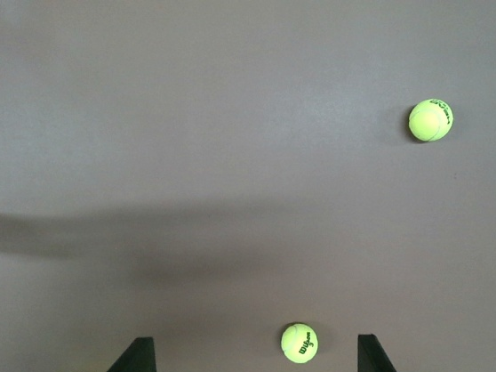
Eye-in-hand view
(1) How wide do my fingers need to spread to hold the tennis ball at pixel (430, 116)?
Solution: 0.066 m
